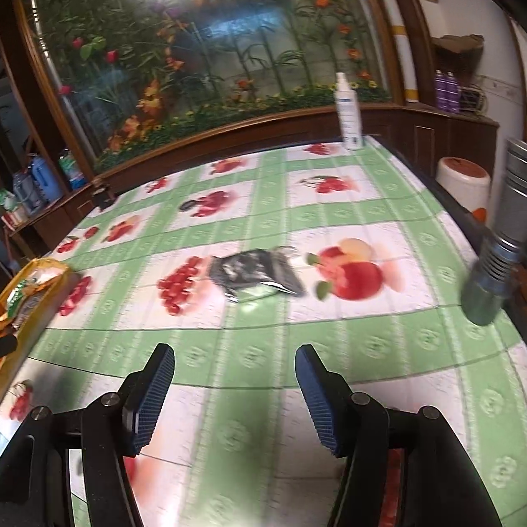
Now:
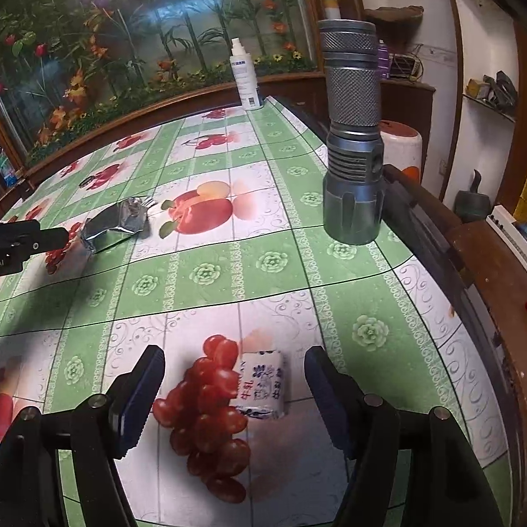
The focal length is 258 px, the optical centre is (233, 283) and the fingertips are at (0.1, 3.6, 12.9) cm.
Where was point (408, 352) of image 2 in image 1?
[513, 417]
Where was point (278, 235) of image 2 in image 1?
[429, 313]
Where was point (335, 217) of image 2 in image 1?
[473, 302]
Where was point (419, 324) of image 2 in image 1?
[521, 396]
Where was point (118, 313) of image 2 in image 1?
[288, 380]
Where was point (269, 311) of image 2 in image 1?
[430, 386]
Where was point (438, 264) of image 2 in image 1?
out of view
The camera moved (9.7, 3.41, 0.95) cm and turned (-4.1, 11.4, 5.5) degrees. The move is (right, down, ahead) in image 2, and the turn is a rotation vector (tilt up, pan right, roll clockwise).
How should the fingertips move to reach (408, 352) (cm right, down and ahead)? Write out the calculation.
In image 1: (513, 417)
Lens distortion: too large to triangulate
Depth by eye ≈ 11.0 cm
Right of the camera ≈ 9.3 cm
Down from the camera ≈ 3.7 cm
Offset = (right, down, depth) − fingertips = (9.3, 3.7, 11.0) − (0.1, 3.6, 12.9) = (9.2, 0.1, -1.9) cm
Between the fingers? no
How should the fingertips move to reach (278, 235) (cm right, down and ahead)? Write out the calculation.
In image 1: (429, 313)
Lens distortion: too large to triangulate
Depth by eye ≈ 19.5 cm
Right of the camera = (x − centre x) × depth / focal length = (278 − 233) × 19.5 / 258 = 3.4 cm
Down from the camera = (y − centre y) × depth / focal length = (235 − 283) × 19.5 / 258 = -3.6 cm
Offset = (right, down, depth) − fingertips = (3.4, -3.6, 19.5) − (0.1, 3.6, 12.9) = (3.3, -7.2, 6.6) cm
Between the fingers? no
